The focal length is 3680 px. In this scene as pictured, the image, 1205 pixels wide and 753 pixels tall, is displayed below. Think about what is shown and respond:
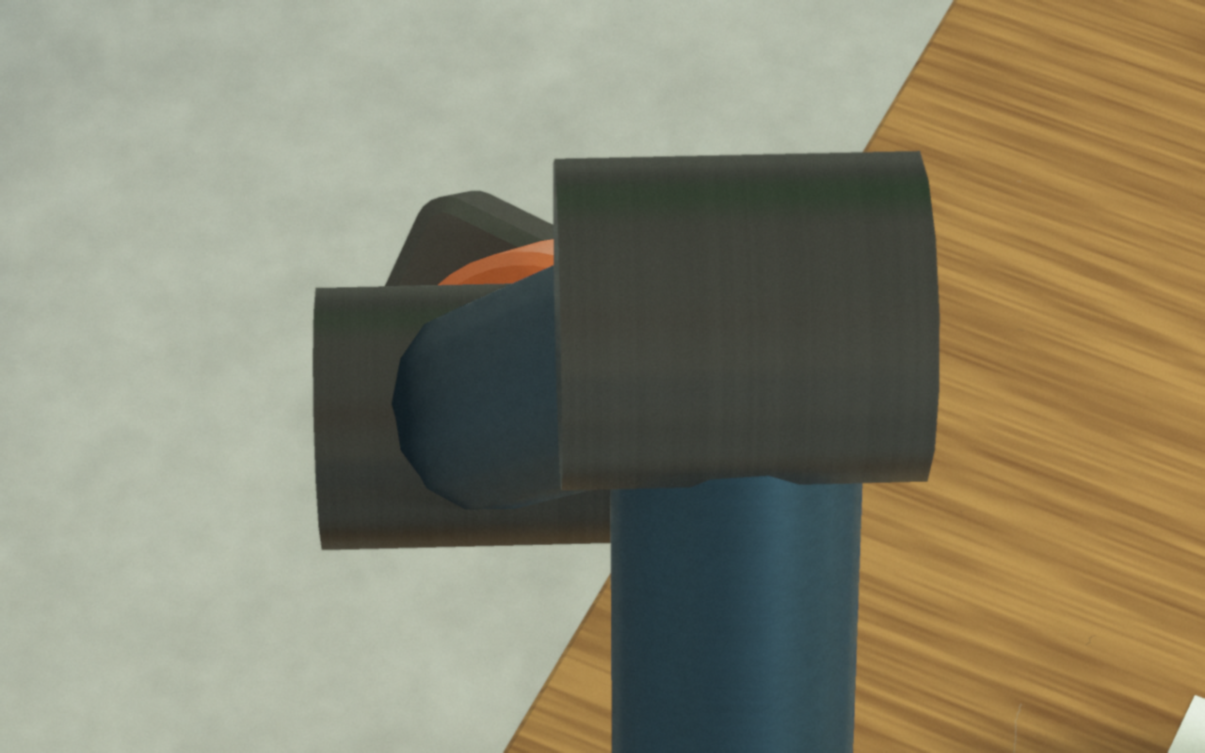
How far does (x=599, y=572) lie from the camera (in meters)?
2.29

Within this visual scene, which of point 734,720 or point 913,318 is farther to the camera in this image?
point 734,720

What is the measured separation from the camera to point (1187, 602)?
44.56 inches

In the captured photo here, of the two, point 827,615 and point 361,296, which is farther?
point 361,296

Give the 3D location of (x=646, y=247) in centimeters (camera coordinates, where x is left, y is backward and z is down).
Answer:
(-0.7, -60.2, -2.1)

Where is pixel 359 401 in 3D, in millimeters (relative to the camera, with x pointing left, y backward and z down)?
(51, -763, 5)

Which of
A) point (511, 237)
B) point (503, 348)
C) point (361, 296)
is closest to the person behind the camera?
point (503, 348)

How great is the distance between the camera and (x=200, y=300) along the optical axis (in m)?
2.43

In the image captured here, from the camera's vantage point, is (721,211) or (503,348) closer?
(721,211)

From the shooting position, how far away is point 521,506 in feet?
2.51

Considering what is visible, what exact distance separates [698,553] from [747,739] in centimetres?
3.9

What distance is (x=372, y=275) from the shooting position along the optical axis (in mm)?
2446

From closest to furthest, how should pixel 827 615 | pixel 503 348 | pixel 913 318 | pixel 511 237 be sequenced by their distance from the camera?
pixel 913 318 < pixel 827 615 < pixel 503 348 < pixel 511 237

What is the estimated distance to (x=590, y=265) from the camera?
60.1 cm

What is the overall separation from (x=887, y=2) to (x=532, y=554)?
0.55 metres

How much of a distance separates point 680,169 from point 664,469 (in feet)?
0.17

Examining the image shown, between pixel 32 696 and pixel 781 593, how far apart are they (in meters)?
1.65

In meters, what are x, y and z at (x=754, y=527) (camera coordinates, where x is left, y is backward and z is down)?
(-0.026, -0.623, 0.026)

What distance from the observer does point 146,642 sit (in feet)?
7.41

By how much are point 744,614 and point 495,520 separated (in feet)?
0.49

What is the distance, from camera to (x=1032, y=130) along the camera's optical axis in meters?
1.26

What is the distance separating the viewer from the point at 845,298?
1.970ft

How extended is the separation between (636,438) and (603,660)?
1.690 ft
